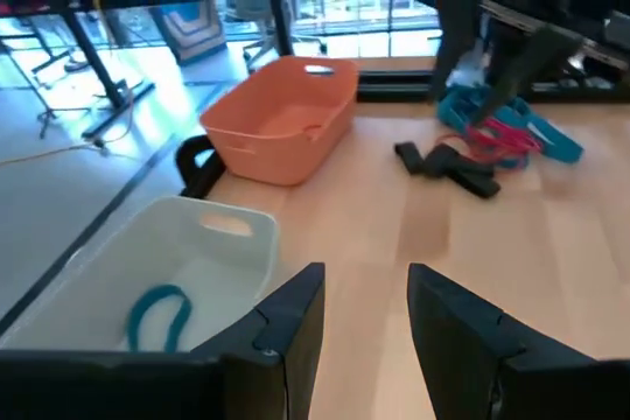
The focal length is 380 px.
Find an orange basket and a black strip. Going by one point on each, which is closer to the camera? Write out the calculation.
Orange basket: at (277, 124), depth ≈ 55.8 cm
Black strip: at (48, 275), depth ≈ 160.0 cm
Depths: 55.8 < 160.0
Closer: orange basket
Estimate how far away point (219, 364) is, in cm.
3.4
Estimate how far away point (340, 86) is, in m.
0.535
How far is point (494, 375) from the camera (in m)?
0.060
